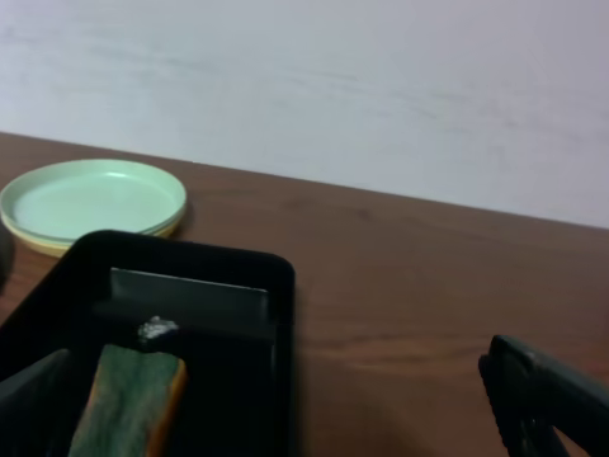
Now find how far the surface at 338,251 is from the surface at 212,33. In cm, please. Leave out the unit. 33.0
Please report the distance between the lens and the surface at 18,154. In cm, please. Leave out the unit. 53.7
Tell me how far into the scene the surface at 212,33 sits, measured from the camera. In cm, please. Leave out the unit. 53.0
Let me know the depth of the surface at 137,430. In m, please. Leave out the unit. 0.215
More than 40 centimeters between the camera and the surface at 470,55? yes
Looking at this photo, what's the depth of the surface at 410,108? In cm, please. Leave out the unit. 57.8
